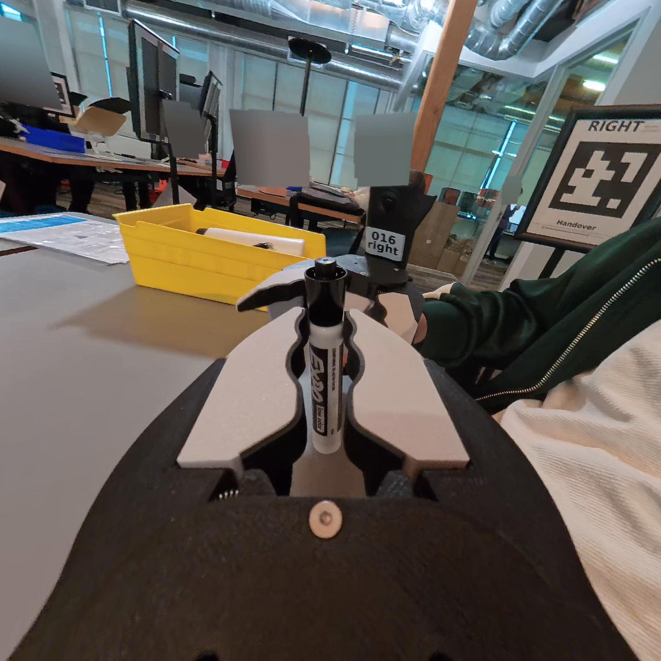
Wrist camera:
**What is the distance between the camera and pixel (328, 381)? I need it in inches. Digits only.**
5.6

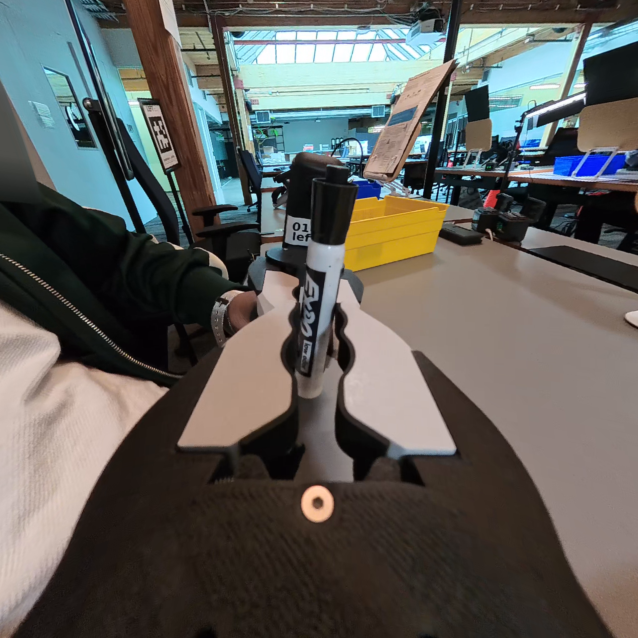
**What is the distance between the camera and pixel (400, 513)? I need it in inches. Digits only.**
1.9

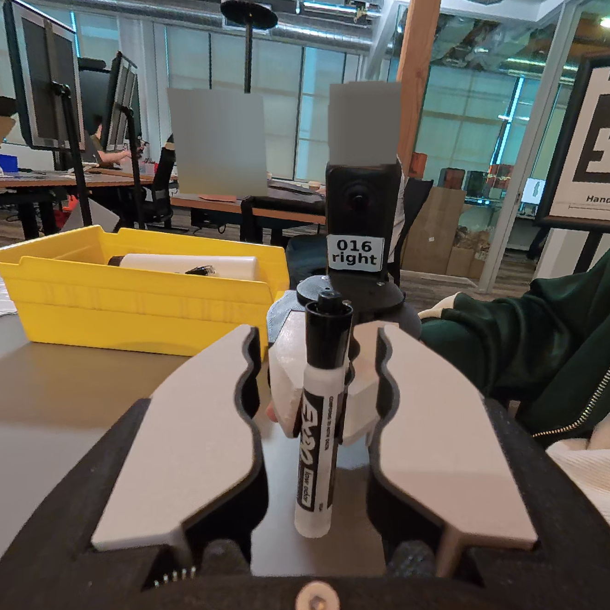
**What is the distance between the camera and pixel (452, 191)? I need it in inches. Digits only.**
164.8

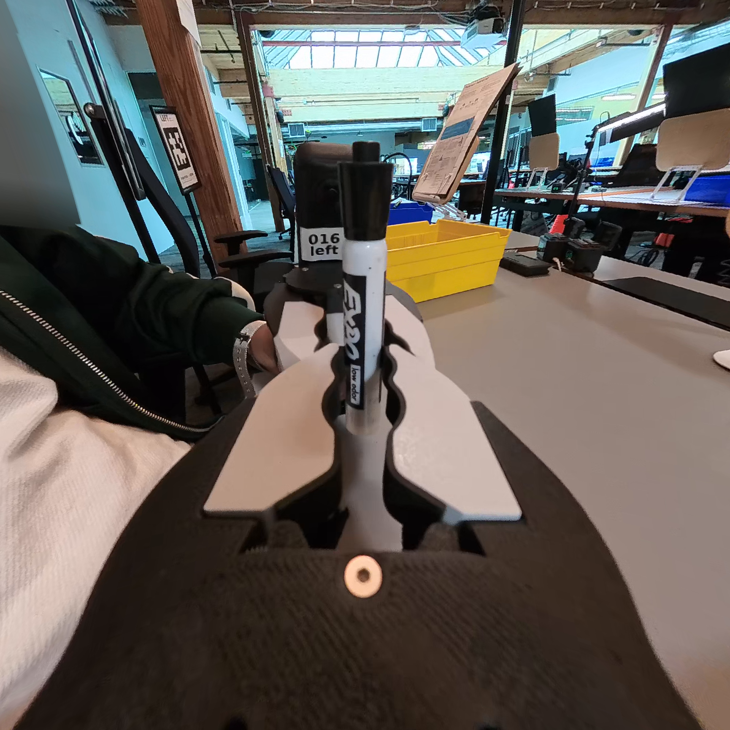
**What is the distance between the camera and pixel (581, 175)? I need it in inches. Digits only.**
74.4

